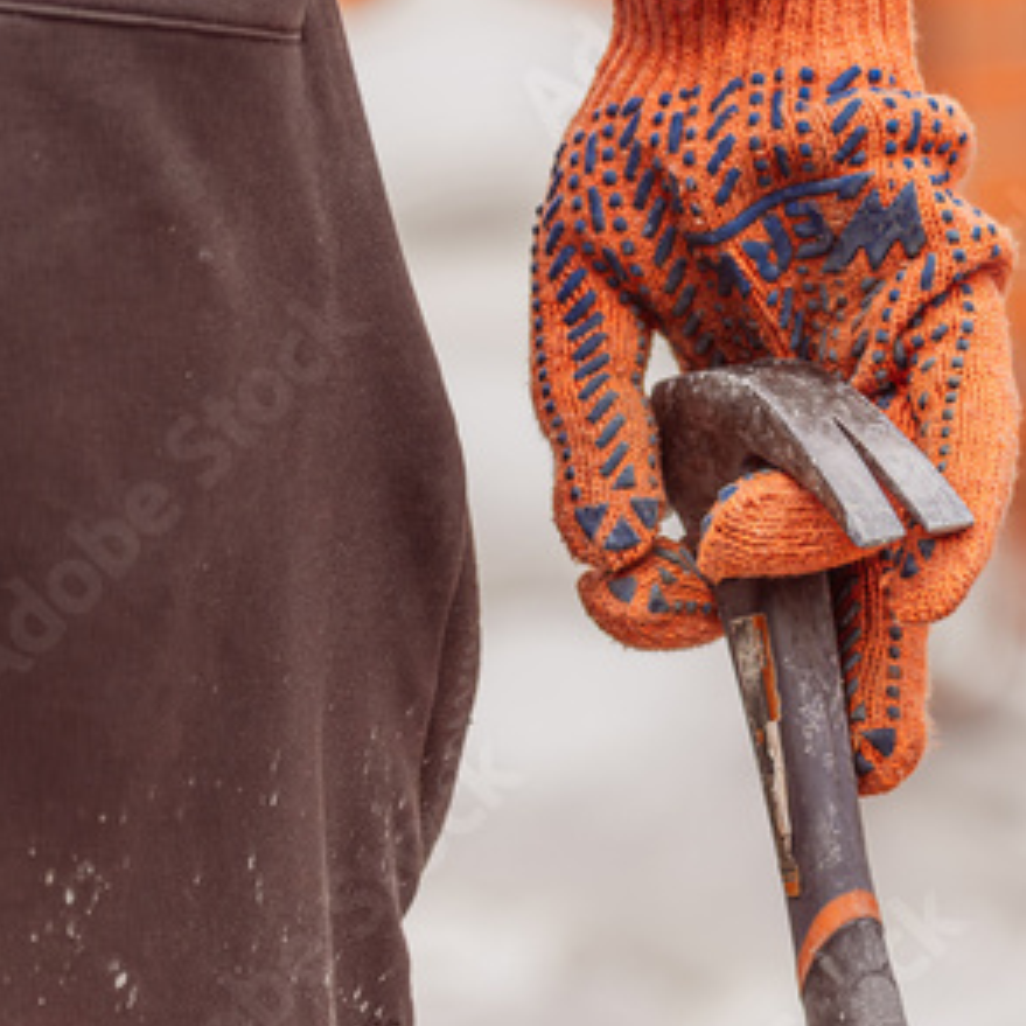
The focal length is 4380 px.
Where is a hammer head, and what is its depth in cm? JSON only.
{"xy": [796, 446], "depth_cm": 119.9}
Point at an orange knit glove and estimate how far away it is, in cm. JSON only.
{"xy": [772, 257], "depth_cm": 125.6}
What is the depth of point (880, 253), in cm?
123.4
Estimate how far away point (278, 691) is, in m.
1.132
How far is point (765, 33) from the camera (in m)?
1.249
